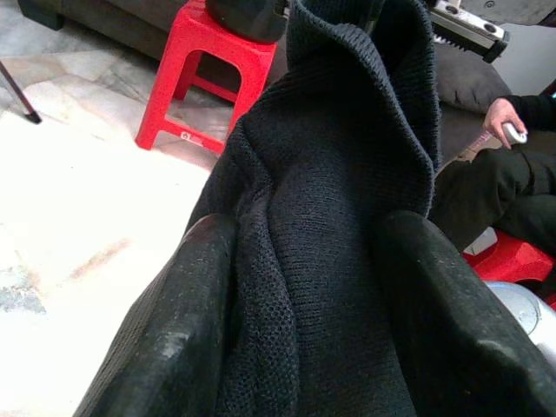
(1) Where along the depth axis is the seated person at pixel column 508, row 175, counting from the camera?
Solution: 82.5 centimeters.
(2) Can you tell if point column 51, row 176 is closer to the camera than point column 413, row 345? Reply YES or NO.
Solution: NO.
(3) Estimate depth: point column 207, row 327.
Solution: 6.0 centimeters.
